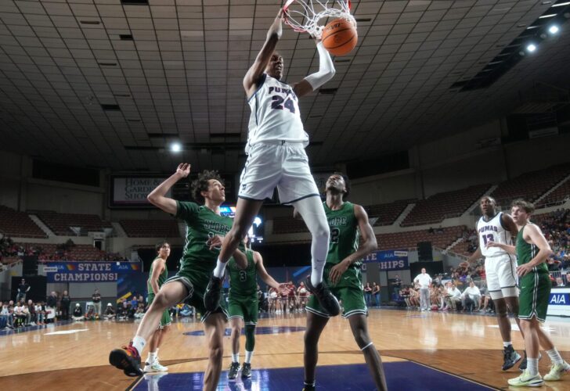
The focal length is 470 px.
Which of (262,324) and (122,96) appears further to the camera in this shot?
(122,96)

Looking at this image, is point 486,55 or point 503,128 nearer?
point 486,55

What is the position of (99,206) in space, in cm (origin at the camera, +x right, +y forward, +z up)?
(-1251, 3189, -77)

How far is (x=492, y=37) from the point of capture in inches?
661

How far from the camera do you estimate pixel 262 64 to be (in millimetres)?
3432

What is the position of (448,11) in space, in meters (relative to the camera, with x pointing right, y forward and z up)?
(5.07, 14.67, 5.73)

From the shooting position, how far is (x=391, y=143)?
29.3 m

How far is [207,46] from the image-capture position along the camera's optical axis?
52.4 ft

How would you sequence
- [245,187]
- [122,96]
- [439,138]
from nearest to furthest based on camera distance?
[245,187]
[122,96]
[439,138]

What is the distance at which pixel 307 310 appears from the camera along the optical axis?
4.15 meters

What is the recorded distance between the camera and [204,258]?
12.9 feet

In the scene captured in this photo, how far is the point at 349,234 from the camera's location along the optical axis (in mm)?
4176

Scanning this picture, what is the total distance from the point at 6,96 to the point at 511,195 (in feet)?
79.4

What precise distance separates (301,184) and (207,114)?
19.7 metres

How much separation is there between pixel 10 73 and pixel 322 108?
1277 centimetres

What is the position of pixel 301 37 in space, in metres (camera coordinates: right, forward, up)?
(0.52, 15.27, 5.13)

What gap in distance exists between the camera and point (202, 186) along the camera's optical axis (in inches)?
170

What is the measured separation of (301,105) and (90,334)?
13.1m

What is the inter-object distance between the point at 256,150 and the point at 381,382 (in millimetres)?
2022

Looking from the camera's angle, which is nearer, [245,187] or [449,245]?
[245,187]

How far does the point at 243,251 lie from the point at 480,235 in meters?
3.15

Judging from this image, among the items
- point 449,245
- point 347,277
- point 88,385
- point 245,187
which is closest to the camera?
point 245,187

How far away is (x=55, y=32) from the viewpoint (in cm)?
1477
